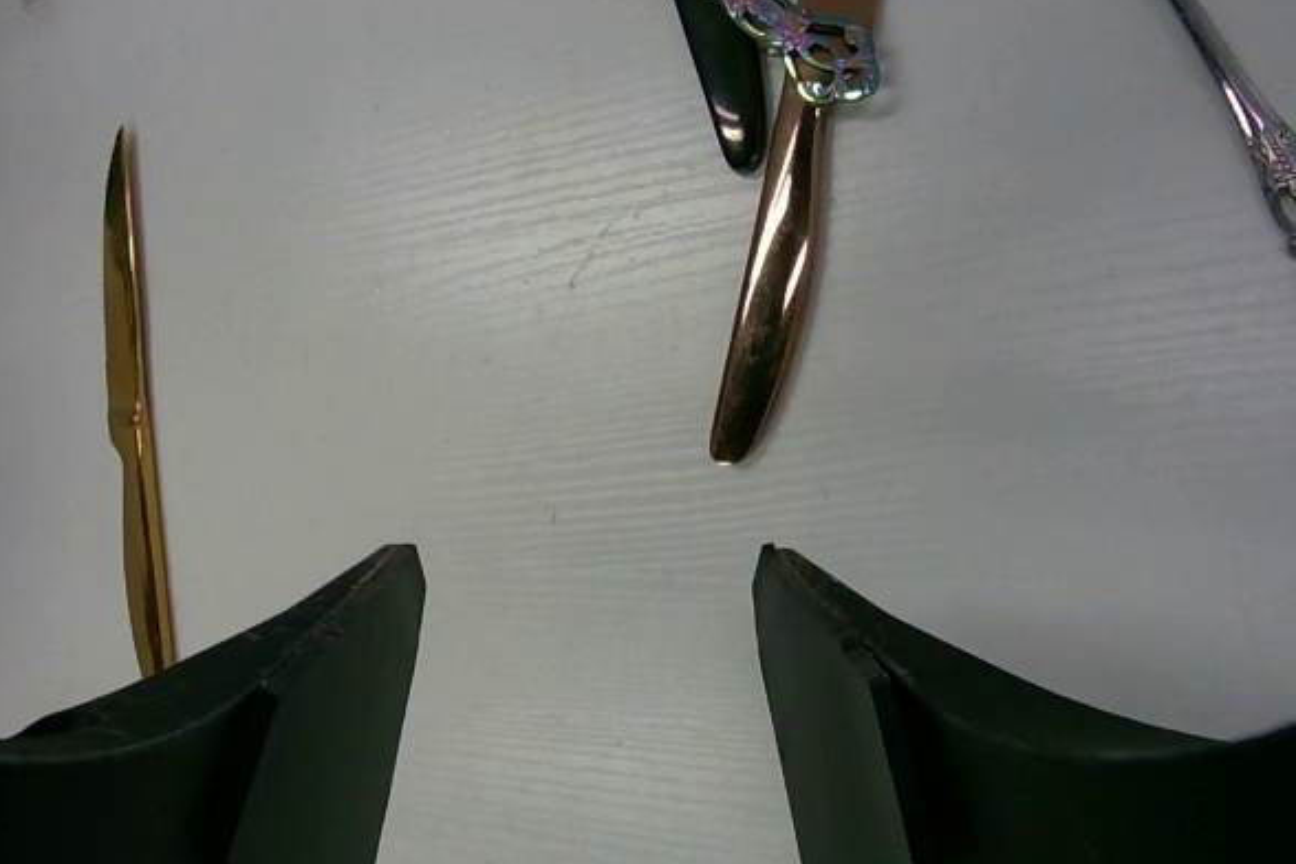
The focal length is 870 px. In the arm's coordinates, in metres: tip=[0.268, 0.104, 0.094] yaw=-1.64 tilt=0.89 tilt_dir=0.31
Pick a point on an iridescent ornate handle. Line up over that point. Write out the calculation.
Iridescent ornate handle: pixel (794, 29)
Spot straight below the gripper: (732, 507)
Gap right in the image ≈ 0.018 m
Gap up in the image ≈ 0.119 m
Image right, in the arm's axes = (cos(yaw), sin(yaw)) = (cos(-1.64), sin(-1.64)) = (-0.069, -0.998)
Image up, in the arm's axes = (-sin(yaw), cos(yaw)) = (0.998, -0.069)
Move = gap right × image right + gap up × image up = 0.018 × (-0.069, -0.998) + 0.119 × (0.998, -0.069) = (0.118, -0.026) m
Target = tip + move = (0.268, 0.104) + (0.118, -0.026) = (0.386, 0.078) m
Length of the move = √(0.118² + (-0.026)²) = 0.121 m
Lined up before the move (within 0.02 m)? 0.121 ≥ 0.02, so no
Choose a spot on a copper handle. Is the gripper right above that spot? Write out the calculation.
Copper handle: pixel (776, 250)
Spot straight below the gripper: (732, 507)
Gap right in the image ≈ 0.012 m
Gap up in the image ≈ 0.066 m
Image right, in the arm's axes = (cos(yaw), sin(yaw)) = (cos(-1.64), sin(-1.64)) = (-0.069, -0.998)
Image up, in the arm's axes = (-sin(yaw), cos(yaw)) = (0.998, -0.069)
Move = gap right × image right + gap up × image up = 0.012 × (-0.069, -0.998) + 0.066 × (0.998, -0.069) = (0.065, -0.017) m
Target = tip + move = (0.268, 0.104) + (0.065, -0.017) = (0.333, 0.087) m
Length of the move = √(0.065² + (-0.017)²) = 0.067 m
Lined up (within 0.02 m)? 0.067 ≥ 0.02, so no
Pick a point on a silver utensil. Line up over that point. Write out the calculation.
Silver utensil: pixel (1222, 65)
Spot straight below the gripper: (732, 507)
Gap right in the image ≈ 0.106 m
Gap up in the image ≈ 0.099 m
Image right, in the arm's axes = (cos(yaw), sin(yaw)) = (cos(-1.64), sin(-1.64)) = (-0.069, -0.998)
Image up, in the arm's axes = (-sin(yaw), cos(yaw)) = (0.998, -0.069)
Move = gap right × image right + gap up × image up = 0.106 × (-0.069, -0.998) + 0.099 × (0.998, -0.069) = (0.091, -0.113) m
Target = tip + move = (0.268, 0.104) + (0.091, -0.113) = (0.359, -0.009) m
Length of the move = √(0.091² + (-0.113)²) = 0.145 m
Lined up before the move (within 0.02 m)? 0.145 ≥ 0.02, so no
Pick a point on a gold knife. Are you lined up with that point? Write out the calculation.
Gold knife: pixel (133, 428)
Spot straight below the gripper: (732, 507)
Gap right in the image ≈ -0.232 m
Gap up in the image ≈ 0.019 m
Image right, in the arm's axes = (cos(yaw), sin(yaw)) = (cos(-1.64), sin(-1.64)) = (-0.069, -0.998)
Image up, in the arm's axes = (-sin(yaw), cos(yaw)) = (0.998, -0.069)
Move = gap right × image right + gap up × image up = -0.232 × (-0.069, -0.998) + 0.019 × (0.998, -0.069) = (0.035, 0.230) m
Target = tip + move = (0.268, 0.104) + (0.035, 0.230) = (0.303, 0.334) m
Length of the move = √(0.035² + 0.230²) = 0.233 m
Lined up (within 0.02 m)? 0.233 ≥ 0.02, so no
